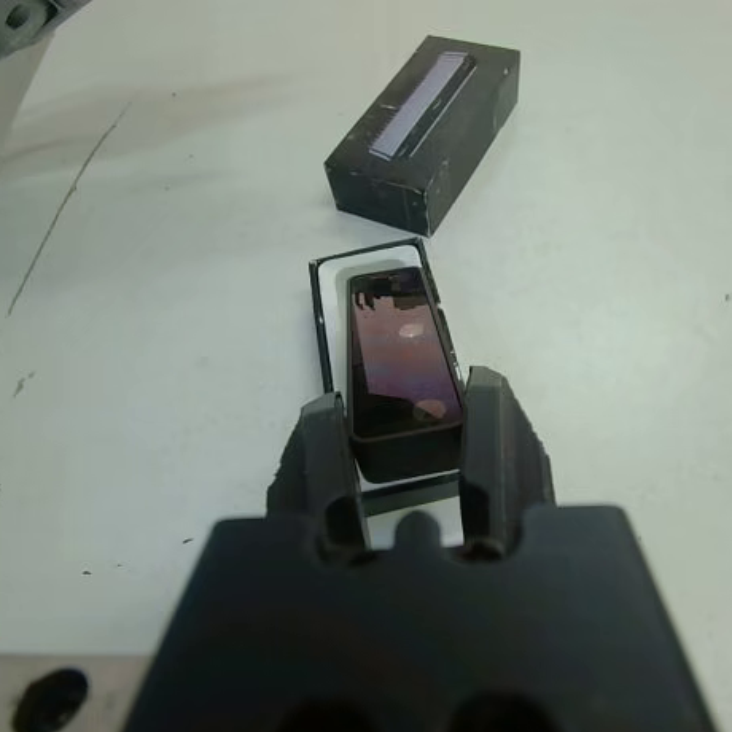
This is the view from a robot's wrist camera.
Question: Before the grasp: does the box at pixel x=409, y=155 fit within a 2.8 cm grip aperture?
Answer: No

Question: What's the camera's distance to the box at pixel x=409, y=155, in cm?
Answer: 21.7 cm from the camera.

